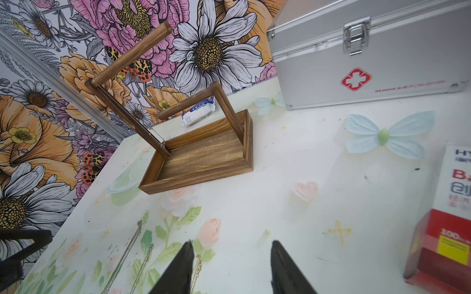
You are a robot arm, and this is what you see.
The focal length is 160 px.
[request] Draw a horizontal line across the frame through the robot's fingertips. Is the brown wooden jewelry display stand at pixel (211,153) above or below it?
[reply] Above
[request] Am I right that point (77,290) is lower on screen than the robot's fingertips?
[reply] Yes
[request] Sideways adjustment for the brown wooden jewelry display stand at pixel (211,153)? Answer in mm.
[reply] Left: 53 millimetres
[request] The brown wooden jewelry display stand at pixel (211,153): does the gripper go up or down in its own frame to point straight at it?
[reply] Down
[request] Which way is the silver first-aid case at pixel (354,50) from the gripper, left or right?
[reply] Right
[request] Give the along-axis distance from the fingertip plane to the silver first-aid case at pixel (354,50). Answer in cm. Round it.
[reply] About 23 centimetres
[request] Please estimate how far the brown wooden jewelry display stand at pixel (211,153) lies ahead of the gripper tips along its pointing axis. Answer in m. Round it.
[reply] About 0.31 metres
